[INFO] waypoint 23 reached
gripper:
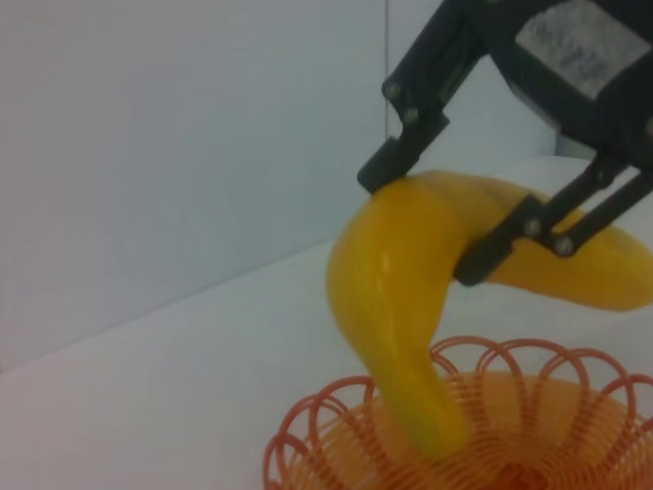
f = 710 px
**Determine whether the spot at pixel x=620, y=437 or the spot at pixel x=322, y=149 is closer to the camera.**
The spot at pixel x=620, y=437.

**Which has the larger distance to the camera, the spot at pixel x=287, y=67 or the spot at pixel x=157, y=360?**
The spot at pixel x=287, y=67.

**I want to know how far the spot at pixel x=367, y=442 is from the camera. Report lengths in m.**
About 0.298 m.

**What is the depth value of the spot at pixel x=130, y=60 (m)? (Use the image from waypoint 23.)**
About 0.438 m.

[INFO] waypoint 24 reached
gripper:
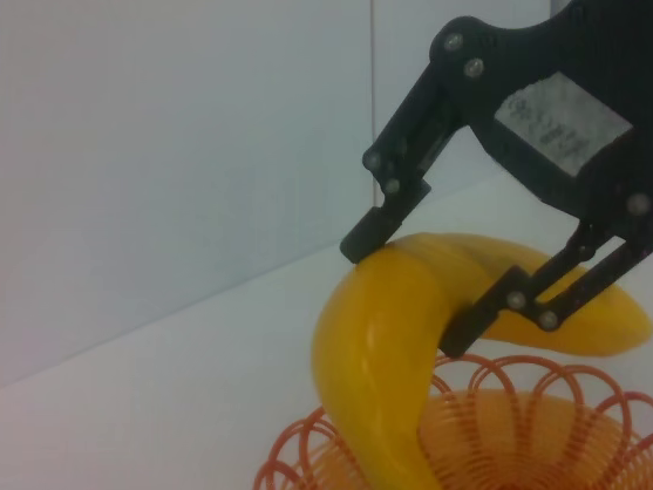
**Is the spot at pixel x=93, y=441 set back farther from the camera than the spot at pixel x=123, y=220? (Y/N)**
N.

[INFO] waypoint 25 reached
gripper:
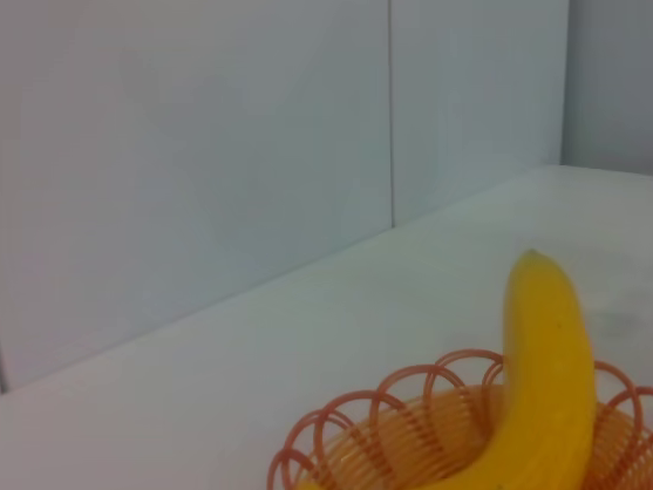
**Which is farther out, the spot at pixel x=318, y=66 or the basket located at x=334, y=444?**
The spot at pixel x=318, y=66.

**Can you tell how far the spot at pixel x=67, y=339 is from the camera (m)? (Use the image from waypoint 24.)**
About 0.449 m.

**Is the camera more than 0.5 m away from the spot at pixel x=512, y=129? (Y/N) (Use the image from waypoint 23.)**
Y.

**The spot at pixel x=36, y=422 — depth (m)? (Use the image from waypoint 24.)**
About 0.389 m.

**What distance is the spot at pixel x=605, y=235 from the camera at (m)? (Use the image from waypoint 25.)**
About 0.641 m.

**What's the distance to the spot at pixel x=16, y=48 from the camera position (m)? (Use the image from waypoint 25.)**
About 0.386 m.

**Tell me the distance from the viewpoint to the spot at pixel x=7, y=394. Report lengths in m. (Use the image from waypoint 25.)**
About 0.427 m.

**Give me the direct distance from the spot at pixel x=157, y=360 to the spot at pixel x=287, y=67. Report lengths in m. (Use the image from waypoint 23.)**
About 0.241 m.

